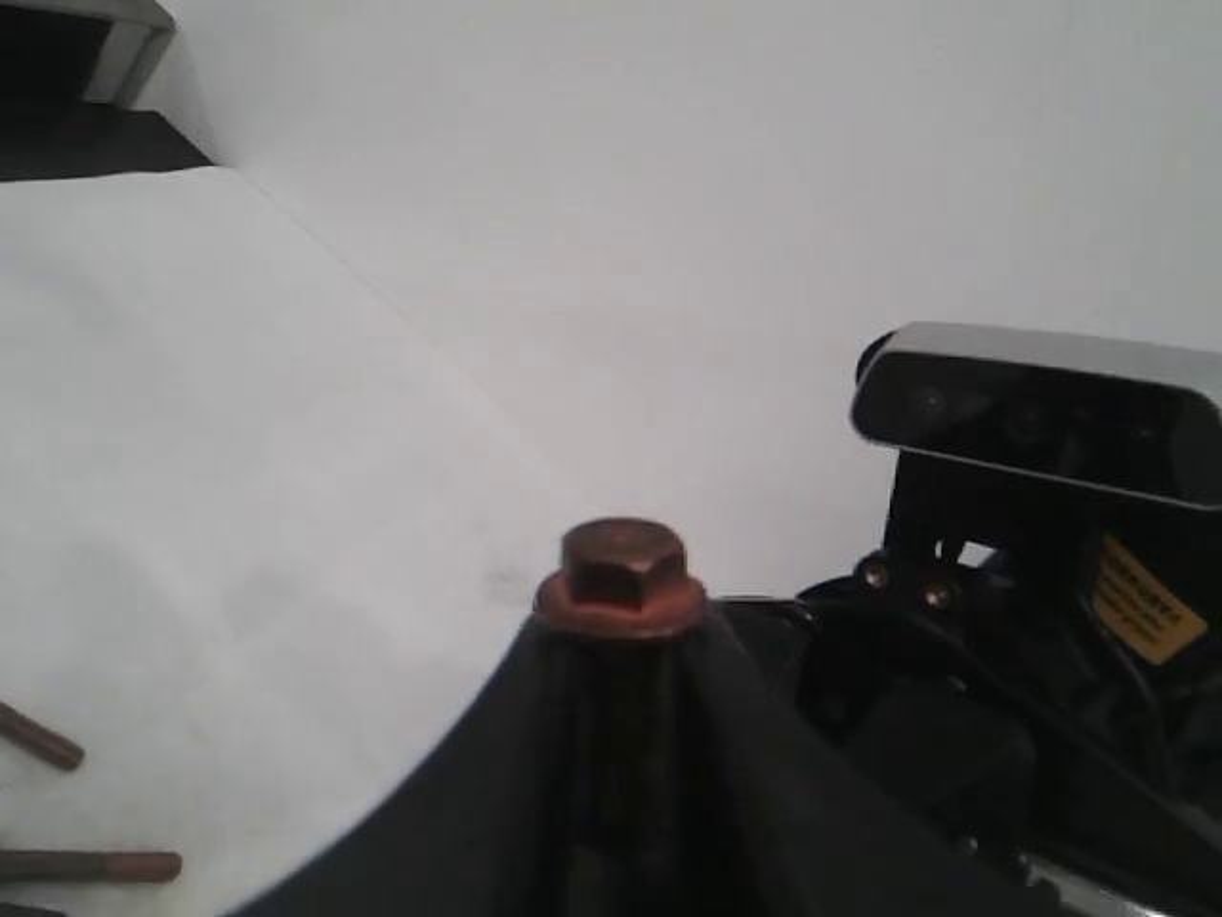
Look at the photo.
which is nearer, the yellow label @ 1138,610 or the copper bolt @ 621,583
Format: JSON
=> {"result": "copper bolt"}
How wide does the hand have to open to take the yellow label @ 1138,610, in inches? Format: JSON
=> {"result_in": 0.6}
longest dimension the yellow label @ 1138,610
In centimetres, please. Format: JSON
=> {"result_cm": 2.5}
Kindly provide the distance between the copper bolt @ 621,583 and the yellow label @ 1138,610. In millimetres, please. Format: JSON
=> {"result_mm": 163}
